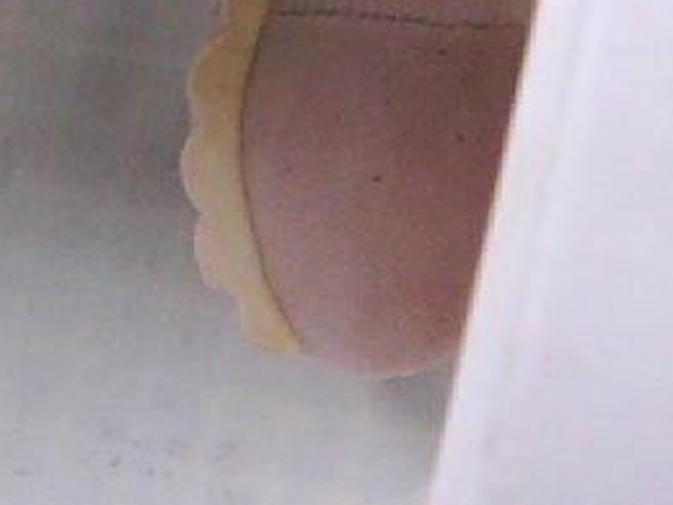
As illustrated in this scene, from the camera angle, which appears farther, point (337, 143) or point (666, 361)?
point (337, 143)

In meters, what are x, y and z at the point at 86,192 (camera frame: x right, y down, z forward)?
(-0.057, -0.014, 0.310)

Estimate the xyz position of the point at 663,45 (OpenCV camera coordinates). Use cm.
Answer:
(2.1, -1.3, 7.9)

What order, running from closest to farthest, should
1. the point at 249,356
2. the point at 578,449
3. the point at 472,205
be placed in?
the point at 578,449 → the point at 472,205 → the point at 249,356

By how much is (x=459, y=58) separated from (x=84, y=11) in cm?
12.5

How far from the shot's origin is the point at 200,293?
0.30m

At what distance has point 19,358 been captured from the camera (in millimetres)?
312

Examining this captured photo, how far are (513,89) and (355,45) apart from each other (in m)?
0.03

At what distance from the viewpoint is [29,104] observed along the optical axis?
1.033 ft

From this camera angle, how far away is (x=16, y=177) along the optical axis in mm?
315

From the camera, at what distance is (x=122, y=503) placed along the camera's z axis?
0.995ft

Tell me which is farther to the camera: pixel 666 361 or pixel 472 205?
pixel 472 205

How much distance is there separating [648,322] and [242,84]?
0.517 feet

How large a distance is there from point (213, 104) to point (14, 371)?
4.42 inches

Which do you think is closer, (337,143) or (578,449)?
(578,449)

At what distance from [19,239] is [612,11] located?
9.89 inches

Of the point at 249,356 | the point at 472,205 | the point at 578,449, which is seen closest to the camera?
the point at 578,449

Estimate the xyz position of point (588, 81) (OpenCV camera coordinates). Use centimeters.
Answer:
(1.6, -1.1, 8.0)

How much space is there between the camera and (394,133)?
220 millimetres

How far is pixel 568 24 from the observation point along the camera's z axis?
0.265ft

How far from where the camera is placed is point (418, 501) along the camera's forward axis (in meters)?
0.28

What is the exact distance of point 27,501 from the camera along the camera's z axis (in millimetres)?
309
